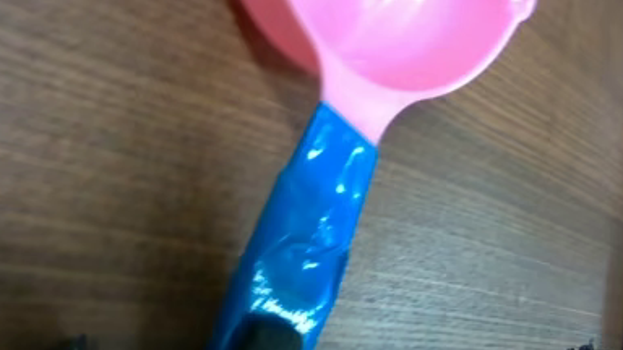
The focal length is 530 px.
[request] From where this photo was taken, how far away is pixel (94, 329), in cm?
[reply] 10.3
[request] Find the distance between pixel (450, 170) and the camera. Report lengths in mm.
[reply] 164
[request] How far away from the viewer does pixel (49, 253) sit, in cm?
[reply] 9.9
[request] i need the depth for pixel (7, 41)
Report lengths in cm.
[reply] 9.6
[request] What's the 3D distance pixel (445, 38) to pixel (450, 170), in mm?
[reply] 47
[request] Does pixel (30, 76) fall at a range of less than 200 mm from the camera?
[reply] Yes.
